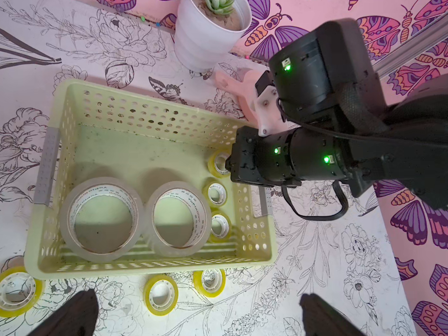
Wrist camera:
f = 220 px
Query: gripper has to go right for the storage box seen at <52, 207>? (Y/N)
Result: N
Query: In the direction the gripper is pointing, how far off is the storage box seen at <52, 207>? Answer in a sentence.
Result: The remaining forward travel before the fingers are even with the storage box seen at <52, 207> is 5.3 inches.
